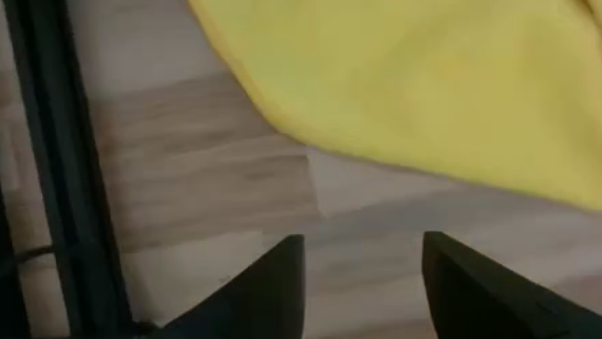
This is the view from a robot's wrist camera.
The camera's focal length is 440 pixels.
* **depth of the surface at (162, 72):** 227 mm
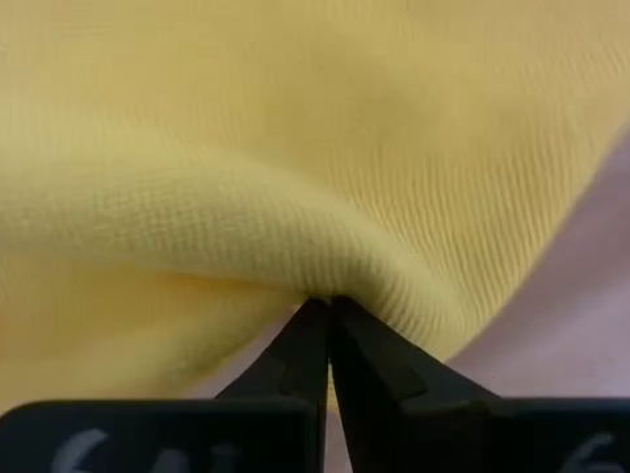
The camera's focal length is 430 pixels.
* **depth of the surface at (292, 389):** 61 mm
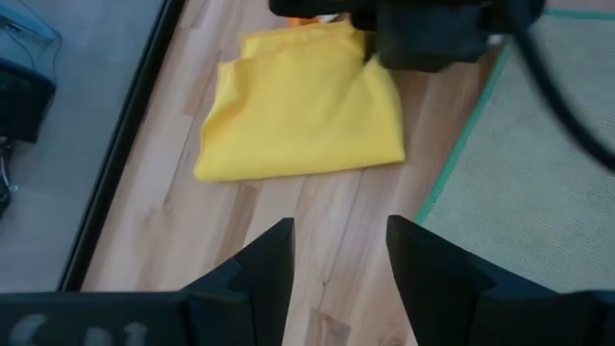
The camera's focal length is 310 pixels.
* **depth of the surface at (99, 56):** 2010 mm
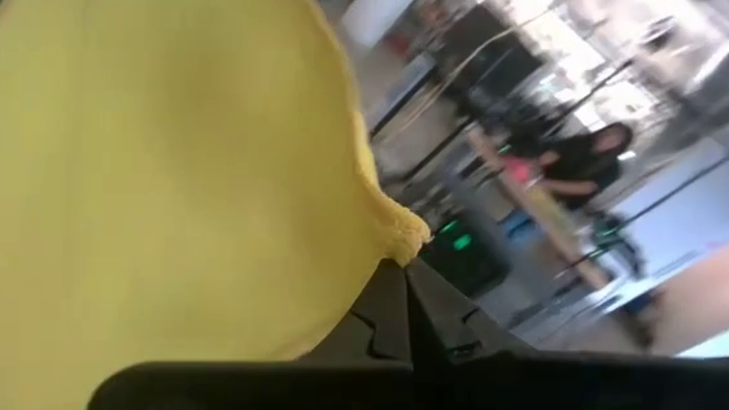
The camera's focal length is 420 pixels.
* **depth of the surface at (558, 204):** 2777 mm
